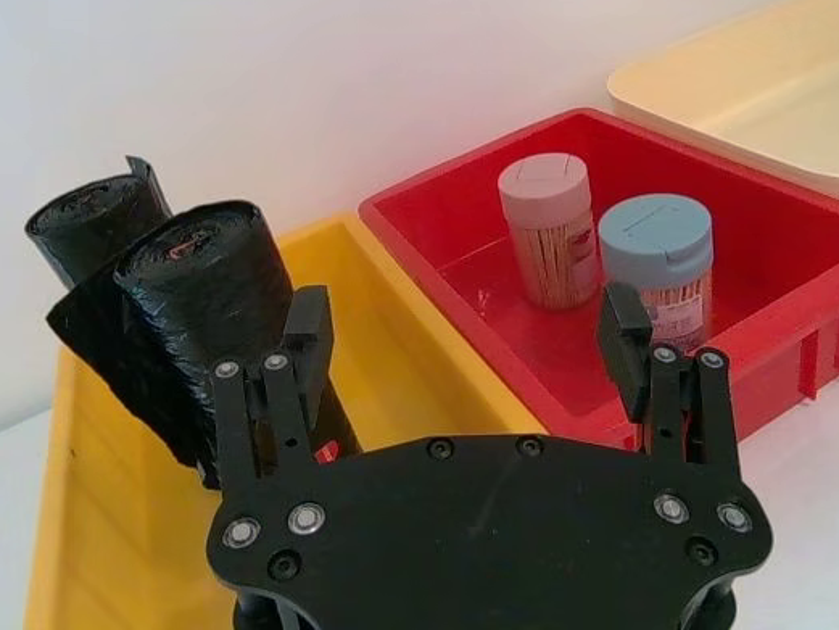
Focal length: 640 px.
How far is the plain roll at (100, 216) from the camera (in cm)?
24.8
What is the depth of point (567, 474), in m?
0.108
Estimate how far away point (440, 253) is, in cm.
47.1
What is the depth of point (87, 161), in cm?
39.5
